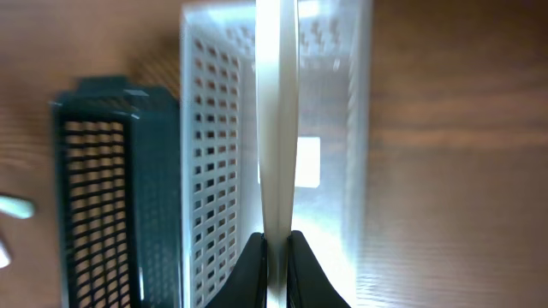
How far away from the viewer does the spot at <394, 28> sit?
Approx. 9.3 in
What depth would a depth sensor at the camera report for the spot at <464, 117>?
Approx. 8.9 in
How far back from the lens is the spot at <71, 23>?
Approx. 13.2 in
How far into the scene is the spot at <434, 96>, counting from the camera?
Approx. 9.1 in
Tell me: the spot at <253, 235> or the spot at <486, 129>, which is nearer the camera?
The spot at <253, 235>
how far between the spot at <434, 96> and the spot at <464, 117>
Approx. 1.1 in
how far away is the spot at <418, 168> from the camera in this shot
Approx. 9.4 in
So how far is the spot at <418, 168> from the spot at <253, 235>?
Approx. 7.9 in
